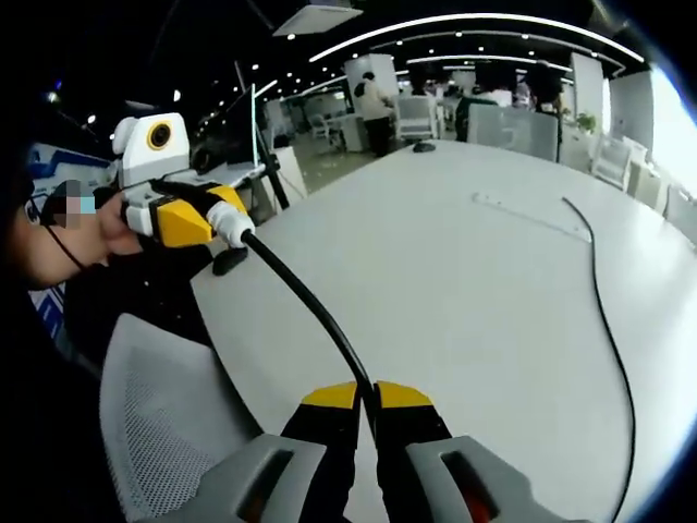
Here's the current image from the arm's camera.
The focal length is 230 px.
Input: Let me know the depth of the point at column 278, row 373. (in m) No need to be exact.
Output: 0.26 m
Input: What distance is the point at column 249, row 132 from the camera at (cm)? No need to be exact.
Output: 48 cm
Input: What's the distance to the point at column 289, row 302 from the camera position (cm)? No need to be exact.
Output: 35 cm
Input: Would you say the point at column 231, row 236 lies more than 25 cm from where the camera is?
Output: no
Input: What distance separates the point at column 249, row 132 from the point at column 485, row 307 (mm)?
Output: 649 mm
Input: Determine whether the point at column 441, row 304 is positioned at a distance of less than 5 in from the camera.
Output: no
